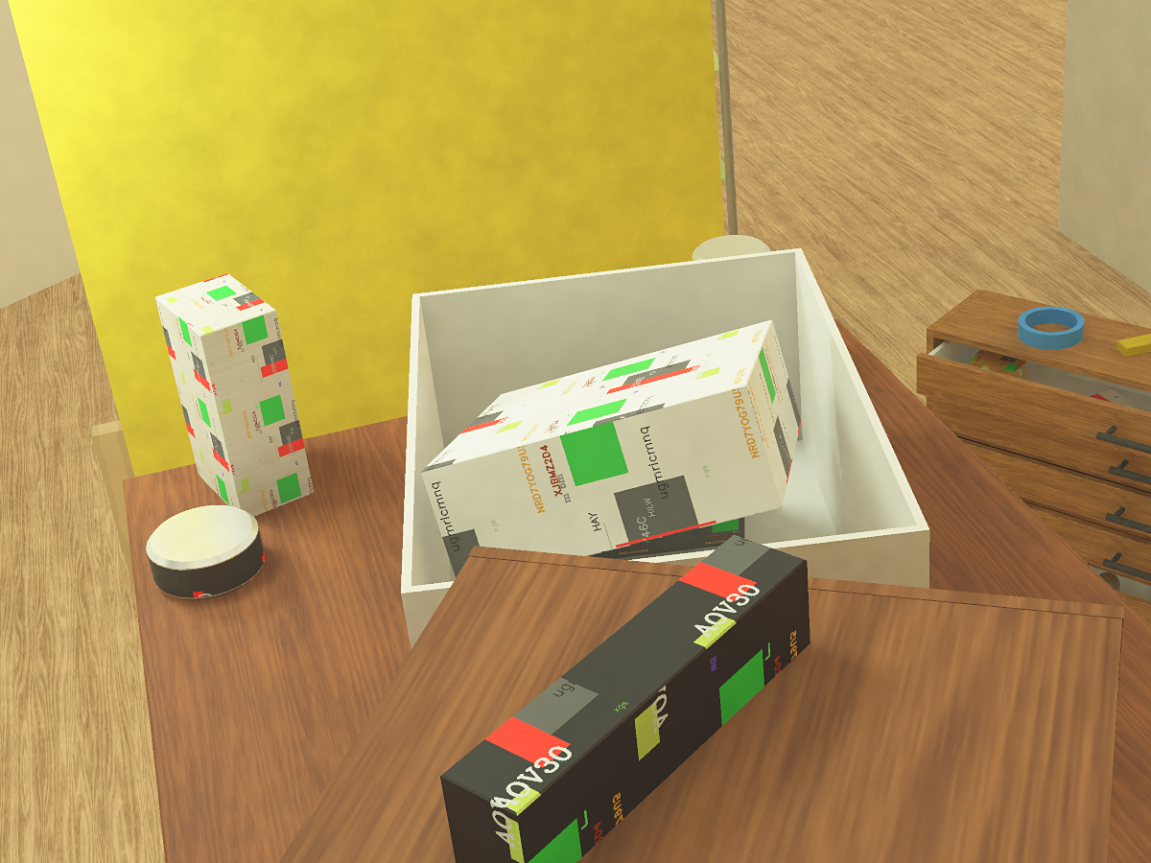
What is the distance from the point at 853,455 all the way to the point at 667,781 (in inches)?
20.35

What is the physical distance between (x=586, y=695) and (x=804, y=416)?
2.420 feet

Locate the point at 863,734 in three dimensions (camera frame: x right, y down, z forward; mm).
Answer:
(116, 122, 689)

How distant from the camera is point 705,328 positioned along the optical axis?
1335 mm

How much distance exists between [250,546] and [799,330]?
0.452m

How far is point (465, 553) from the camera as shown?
1.046m

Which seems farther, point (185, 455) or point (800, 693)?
point (185, 455)

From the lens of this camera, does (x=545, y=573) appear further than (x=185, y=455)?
No

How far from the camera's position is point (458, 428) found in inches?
53.68

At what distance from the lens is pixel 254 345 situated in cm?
131.8

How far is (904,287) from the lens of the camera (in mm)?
3703

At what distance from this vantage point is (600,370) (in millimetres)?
1215

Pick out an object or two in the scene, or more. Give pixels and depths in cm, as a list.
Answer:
- can (205, 552): 127.2 cm

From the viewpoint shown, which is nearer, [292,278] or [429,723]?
[429,723]

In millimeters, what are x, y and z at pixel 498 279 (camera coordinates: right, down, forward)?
(-83, -163, 1834)

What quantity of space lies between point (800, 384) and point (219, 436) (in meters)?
0.461

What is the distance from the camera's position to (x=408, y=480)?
106.9cm

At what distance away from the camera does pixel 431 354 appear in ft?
4.362
